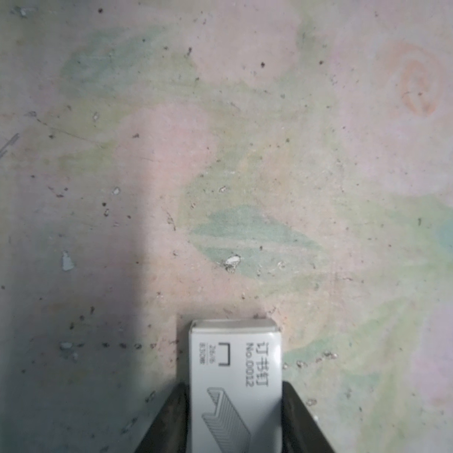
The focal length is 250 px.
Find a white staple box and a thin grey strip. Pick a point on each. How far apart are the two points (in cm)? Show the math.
White staple box: pixel (236, 353), depth ≈ 8.2 cm
Thin grey strip: pixel (9, 143), depth ≈ 9.7 cm
Offset across the image ≈ 11.0 cm
Depth offset = 9.7 - 8.2 = 1.5 cm
Straight-line distance = √(offset across the image² + depth offset²) = √(11.0² + 1.5²) = 11.1 cm
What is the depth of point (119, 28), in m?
0.098
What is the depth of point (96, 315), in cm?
9.7
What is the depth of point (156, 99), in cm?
9.8
